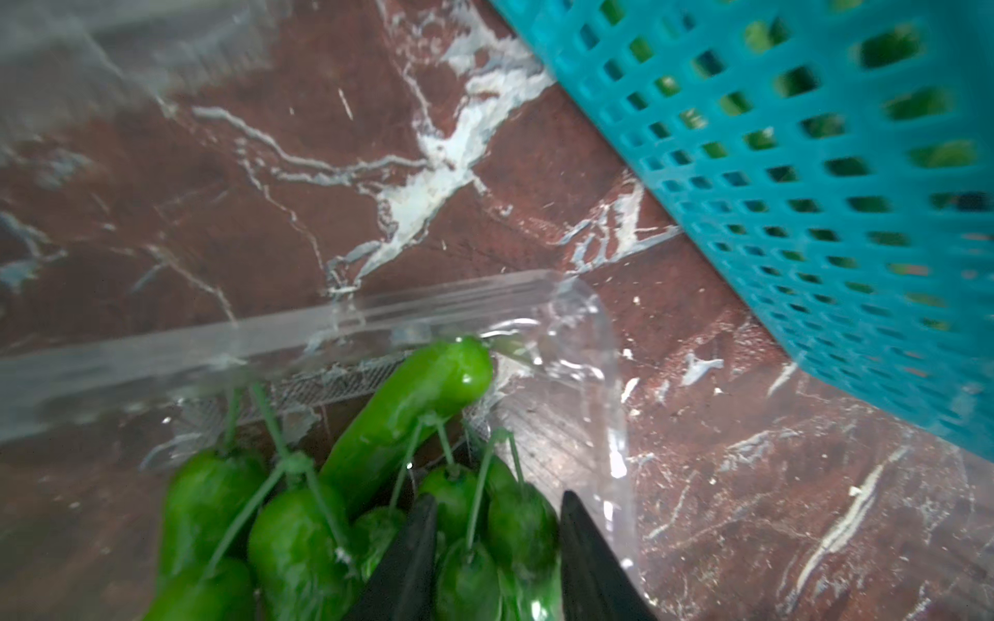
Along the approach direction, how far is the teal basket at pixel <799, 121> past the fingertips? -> 2.4 centimetres
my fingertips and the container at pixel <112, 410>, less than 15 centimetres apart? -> yes
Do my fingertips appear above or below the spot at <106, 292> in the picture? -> below
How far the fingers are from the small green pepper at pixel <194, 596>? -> 6.6 centimetres
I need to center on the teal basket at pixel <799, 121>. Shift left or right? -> right
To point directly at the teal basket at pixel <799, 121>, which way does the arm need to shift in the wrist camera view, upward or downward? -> up
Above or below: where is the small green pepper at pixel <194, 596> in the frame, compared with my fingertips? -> below
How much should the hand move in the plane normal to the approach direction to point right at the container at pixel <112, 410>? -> left: 10.6 centimetres, up: 2.2 centimetres
